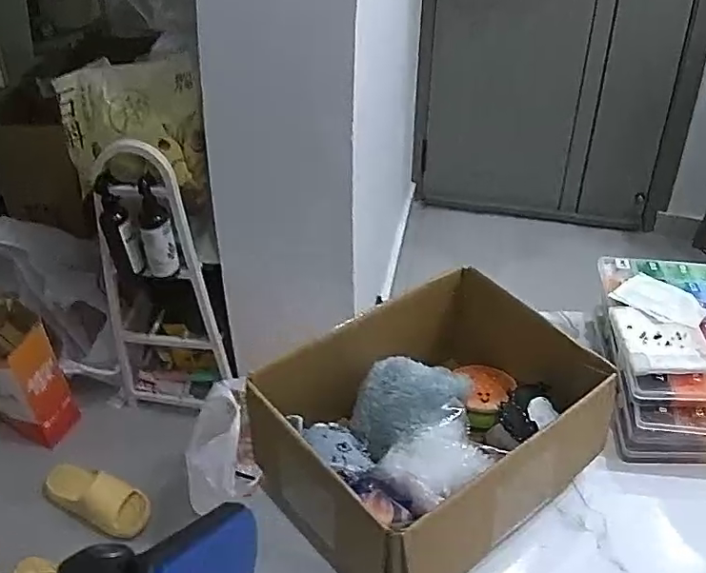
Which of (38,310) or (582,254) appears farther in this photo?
(582,254)

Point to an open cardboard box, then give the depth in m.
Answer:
(499, 496), 0.403 m

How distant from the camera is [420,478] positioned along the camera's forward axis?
1.372 feet

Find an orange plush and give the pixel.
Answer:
(485, 387)

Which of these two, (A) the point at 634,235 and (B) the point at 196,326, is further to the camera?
(A) the point at 634,235

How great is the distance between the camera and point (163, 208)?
46.10 inches

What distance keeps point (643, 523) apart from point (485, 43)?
5.371ft

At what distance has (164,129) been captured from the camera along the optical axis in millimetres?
1132

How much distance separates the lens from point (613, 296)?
565 millimetres

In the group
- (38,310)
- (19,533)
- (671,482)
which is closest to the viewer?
(671,482)

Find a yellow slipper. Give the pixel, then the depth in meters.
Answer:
(96, 500), 1.233 meters

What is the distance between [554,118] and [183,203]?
3.865 ft

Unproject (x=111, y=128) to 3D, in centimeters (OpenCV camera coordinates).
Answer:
(-41.5, -26.8, 113.5)

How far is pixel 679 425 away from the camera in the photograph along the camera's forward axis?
48.0 centimetres

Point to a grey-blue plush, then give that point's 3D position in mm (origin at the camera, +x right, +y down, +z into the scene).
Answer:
(399, 395), at (30, 70, 453)

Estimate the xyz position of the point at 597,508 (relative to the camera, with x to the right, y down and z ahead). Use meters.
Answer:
(0.173, 0.160, 0.470)

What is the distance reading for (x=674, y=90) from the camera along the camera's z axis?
179.0 cm

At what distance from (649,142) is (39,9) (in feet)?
6.426

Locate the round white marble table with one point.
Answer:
(641, 563)

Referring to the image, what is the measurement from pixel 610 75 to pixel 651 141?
0.787 ft

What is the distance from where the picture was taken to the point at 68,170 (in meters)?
1.513

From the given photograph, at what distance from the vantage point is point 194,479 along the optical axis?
3.689 feet
